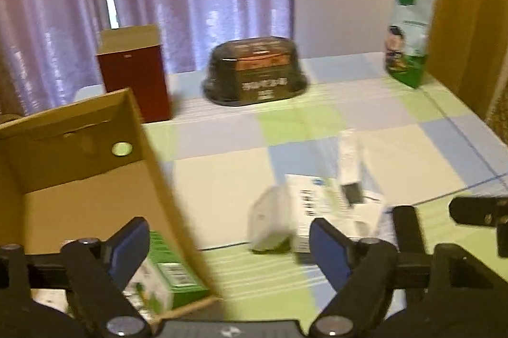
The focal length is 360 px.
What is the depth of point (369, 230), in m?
0.404
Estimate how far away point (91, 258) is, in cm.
8.8
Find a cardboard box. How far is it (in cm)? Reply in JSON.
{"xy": [131, 62], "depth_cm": 54.9}
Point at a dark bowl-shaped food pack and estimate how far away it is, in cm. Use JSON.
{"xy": [253, 70], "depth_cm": 63.6}
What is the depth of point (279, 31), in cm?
162.6
